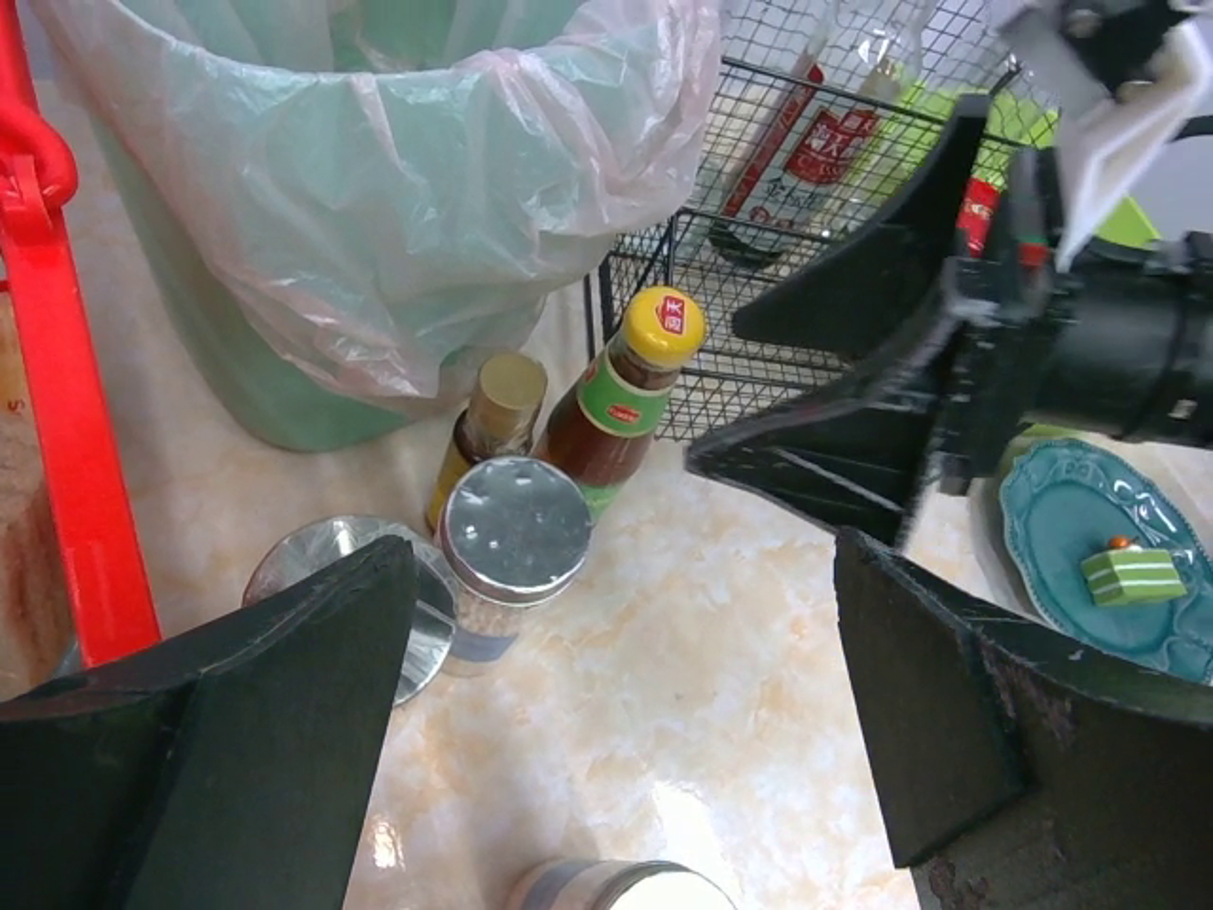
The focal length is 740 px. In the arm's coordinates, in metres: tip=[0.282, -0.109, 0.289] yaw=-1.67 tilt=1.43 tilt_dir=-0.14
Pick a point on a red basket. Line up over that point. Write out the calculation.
Red basket: at (95, 526)
Where the gripper would land: (462, 765)
Error right in the picture ≈ -0.106 m
Error up in the picture ≈ 0.007 m
Picture right, in the arm's axes = (cos(yaw), sin(yaw)) = (cos(-1.67), sin(-1.67)) = (-0.099, -0.995)
Picture up, in the arm's axes = (-sin(yaw), cos(yaw)) = (0.995, -0.099)
Move = error right · picture right + error up · picture up = -0.106 · (-0.099, -0.995) + 0.007 · (0.995, -0.099) = (0.017, 0.105) m
Goal = tip + move = (0.282, -0.109) + (0.017, 0.105) = (0.299, -0.004) m
Distance to move = √(0.017² + 0.105²) = 0.106 m
Already lined up (within 0.02 m)? 0.106 ≥ 0.02, so no
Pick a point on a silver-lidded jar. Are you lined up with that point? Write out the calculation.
Silver-lidded jar: at (516, 526)
Where the gripper would land: (462, 765)
Error right in the picture ≈ -0.004 m
Error up in the picture ≈ 0.062 m
Picture right, in the arm's axes = (cos(yaw), sin(yaw)) = (cos(-1.67), sin(-1.67)) = (-0.099, -0.995)
Picture up, in the arm's axes = (-sin(yaw), cos(yaw)) = (0.995, -0.099)
Move = error right · picture right + error up · picture up = -0.004 · (-0.099, -0.995) + 0.062 · (0.995, -0.099) = (0.062, -0.002) m
Goal = tip + move = (0.282, -0.109) + (0.062, -0.002) = (0.344, -0.111) m
Distance to move = √(0.062² + (-0.002)²) = 0.062 m
Lined up (within 0.02 m)? 0.062 ≥ 0.02, so no
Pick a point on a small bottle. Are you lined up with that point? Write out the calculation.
Small bottle: at (603, 421)
Where the gripper would land: (462, 765)
Error right in the picture ≈ 0.033 m
Error up in the picture ≈ 0.126 m
Picture right, in the arm's axes = (cos(yaw), sin(yaw)) = (cos(-1.67), sin(-1.67)) = (-0.099, -0.995)
Picture up, in the arm's axes = (-sin(yaw), cos(yaw)) = (0.995, -0.099)
Move = error right · picture right + error up · picture up = 0.033 · (-0.099, -0.995) + 0.126 · (0.995, -0.099) = (0.122, -0.045) m
Goal = tip + move = (0.282, -0.109) + (0.122, -0.045) = (0.404, -0.154) m
Distance to move = √(0.122² + (-0.045)²) = 0.130 m
Lined up (within 0.02 m)? 0.130 ≥ 0.02, so no
